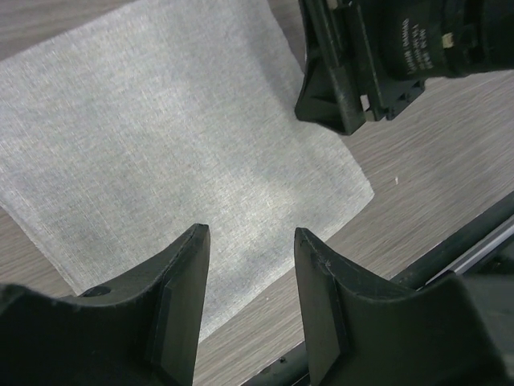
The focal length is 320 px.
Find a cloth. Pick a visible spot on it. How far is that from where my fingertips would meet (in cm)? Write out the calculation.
Where the fingertips would meet: at (250, 233), depth ~ 14.9 cm
Cloth: at (148, 124), depth ~ 24.8 cm
Forward = object depth - fingertip depth = 24.8 - 14.9 = 9.9 cm
Right of the fingertips ~ -8.3 cm
Down from the fingertips ~ -7.4 cm
Straight-line distance = sqrt(forward**2 + right**2 + down**2) = sqrt(9.9**2 + (-8.3)**2 + (-7.4)**2) = 14.9 cm
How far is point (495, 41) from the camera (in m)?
0.148
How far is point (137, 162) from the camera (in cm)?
24.4
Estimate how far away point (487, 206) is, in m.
0.410
